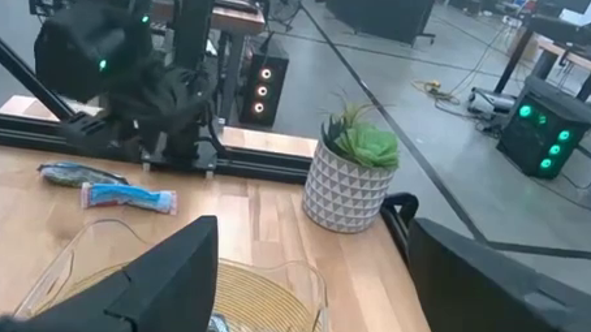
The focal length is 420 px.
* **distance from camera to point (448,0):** 5913 millimeters
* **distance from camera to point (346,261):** 629 millimeters
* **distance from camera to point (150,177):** 685 millimeters
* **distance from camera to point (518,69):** 4648 millimeters
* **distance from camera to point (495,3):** 5668 millimeters
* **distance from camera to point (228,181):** 734 millimeters
